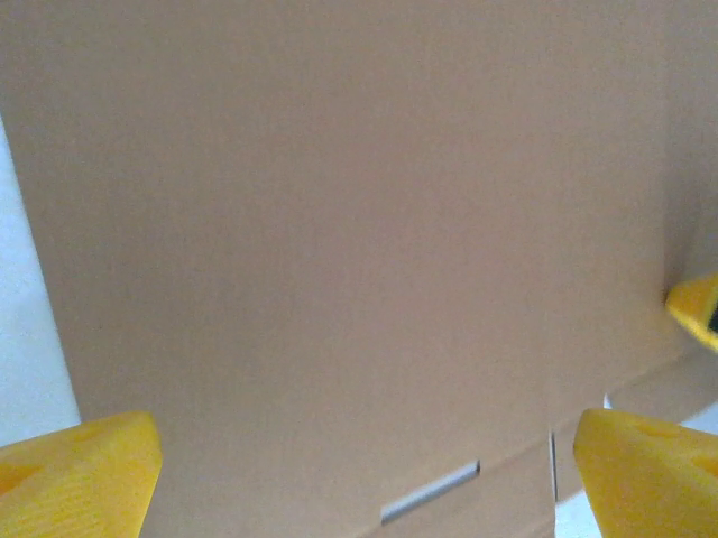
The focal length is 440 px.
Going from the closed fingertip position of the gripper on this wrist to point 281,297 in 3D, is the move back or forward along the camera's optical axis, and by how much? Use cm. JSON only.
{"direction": "forward", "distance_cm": 7.2}

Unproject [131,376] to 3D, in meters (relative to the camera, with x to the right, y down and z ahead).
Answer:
(-0.075, 0.035, 0.144)

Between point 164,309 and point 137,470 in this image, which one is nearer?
point 137,470

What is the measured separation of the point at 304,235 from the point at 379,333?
2.08 inches

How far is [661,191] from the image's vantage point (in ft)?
0.90

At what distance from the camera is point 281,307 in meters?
0.17

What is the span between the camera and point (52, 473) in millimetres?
67

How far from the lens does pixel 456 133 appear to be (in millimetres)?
198

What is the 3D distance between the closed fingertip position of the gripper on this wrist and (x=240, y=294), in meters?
0.08

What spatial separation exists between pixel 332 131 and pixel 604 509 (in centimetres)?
14.4

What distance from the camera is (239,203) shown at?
0.16 metres

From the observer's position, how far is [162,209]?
5.69 inches

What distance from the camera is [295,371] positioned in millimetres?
170

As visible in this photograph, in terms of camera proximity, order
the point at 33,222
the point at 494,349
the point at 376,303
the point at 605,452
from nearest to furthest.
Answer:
the point at 605,452 < the point at 33,222 < the point at 376,303 < the point at 494,349

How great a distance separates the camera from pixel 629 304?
26.8cm

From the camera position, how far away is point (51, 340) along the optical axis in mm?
134

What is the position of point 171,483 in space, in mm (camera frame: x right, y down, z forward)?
(-66, 75, 152)

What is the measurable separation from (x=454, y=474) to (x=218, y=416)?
0.12 m

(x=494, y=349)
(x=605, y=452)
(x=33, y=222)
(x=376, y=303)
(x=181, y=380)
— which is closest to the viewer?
(x=605, y=452)

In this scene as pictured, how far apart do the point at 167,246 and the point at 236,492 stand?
95mm

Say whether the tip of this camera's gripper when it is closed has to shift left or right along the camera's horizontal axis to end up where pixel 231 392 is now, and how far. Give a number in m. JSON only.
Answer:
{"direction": "left", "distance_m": 0.048}

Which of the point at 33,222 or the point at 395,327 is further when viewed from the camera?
the point at 395,327

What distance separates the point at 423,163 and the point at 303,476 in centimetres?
13.9

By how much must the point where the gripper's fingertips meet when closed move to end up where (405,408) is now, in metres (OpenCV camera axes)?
(0.019, 0.027, 0.102)

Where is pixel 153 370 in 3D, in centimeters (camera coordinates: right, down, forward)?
(-6.9, 3.4, 14.7)

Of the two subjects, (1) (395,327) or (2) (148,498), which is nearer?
(2) (148,498)

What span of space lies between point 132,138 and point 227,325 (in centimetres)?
6.9
